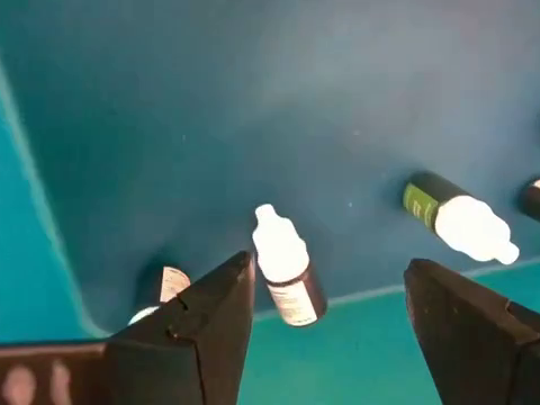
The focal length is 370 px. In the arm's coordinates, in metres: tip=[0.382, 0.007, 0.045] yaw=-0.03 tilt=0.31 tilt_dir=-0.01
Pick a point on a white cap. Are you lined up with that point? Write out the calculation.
White cap: pixel (285, 270)
Where the gripper would land: (300, 227)
Gap right in the picture ≈ -0.012 m
Gap up in the picture ≈ -0.007 m
Picture right, in the arm's axes = (cos(yaw), sin(yaw)) = (cos(-0.03), sin(-0.03)) = (1.000, -0.030)
Picture up, in the arm's axes = (-sin(yaw), cos(yaw)) = (0.030, 1.000)
Move = gap right × picture right + gap up × picture up = -0.012 × (1.000, -0.030) + (-0.007) × (0.030, 1.000) = (-0.012, -0.007) m
New position = tip + move = (0.382, 0.007) + (-0.012, -0.007) = (0.370, 0.000) m
Length of the move = √((-0.012)² + (-0.007)²) = 0.014 m
Lined up (within 0.02 m)? 0.014 < 0.02, so yes
